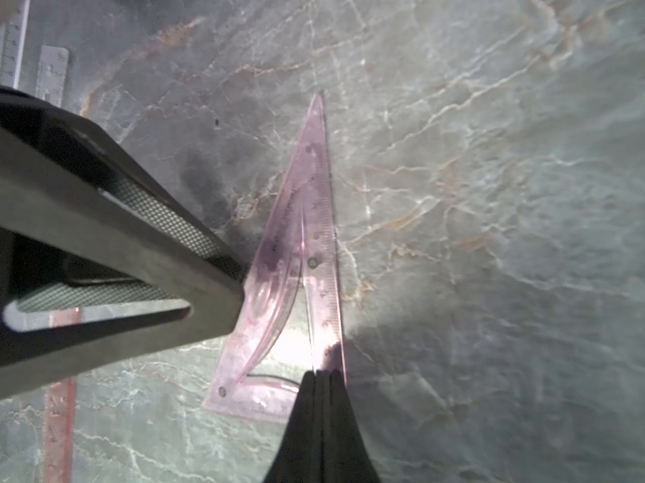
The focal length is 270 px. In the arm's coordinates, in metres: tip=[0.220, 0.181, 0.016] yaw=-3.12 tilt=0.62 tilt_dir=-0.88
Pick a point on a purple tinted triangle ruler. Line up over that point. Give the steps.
Purple tinted triangle ruler: pixel (296, 259)
Spot straight below the gripper: (327, 379)
Gap right in the picture ~ -0.013 m
Gap up in the picture ~ 0.042 m
Picture right, in the arm's axes = (cos(yaw), sin(yaw)) = (cos(-3.12), sin(-3.12)) = (-1.000, -0.022)
Picture up, in the arm's axes = (-sin(yaw), cos(yaw)) = (0.022, -1.000)
Move = gap right * picture right + gap up * picture up = -0.013 * (-1.000, -0.022) + 0.042 * (0.022, -1.000) = (0.014, -0.042) m
Target = tip + move = (0.220, 0.181) + (0.014, -0.042) = (0.234, 0.139) m
Distance to move = sqrt(0.014**2 + (-0.042)**2) = 0.044 m
Already lined up (within 0.02 m)? 0.044 >= 0.02, so no
